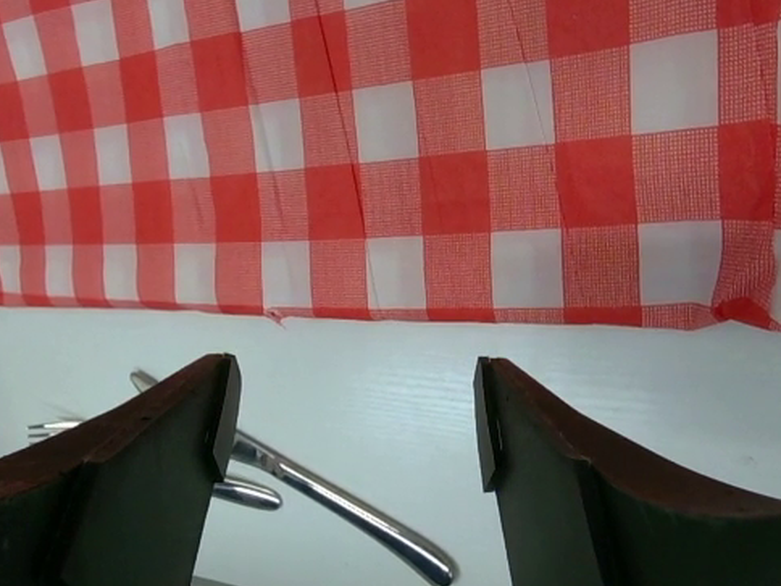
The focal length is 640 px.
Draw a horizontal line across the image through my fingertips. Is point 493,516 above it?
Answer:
No.
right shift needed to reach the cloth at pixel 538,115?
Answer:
yes
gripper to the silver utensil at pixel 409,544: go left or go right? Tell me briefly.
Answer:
From what I can see, right.
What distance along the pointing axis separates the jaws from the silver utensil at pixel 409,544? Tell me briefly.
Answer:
Something like 2.9 centimeters.
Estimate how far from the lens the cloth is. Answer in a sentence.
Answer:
It's roughly 24.4 centimeters from the lens.
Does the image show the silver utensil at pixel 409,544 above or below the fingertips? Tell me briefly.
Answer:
In the image, the silver utensil at pixel 409,544 is below the fingertips.
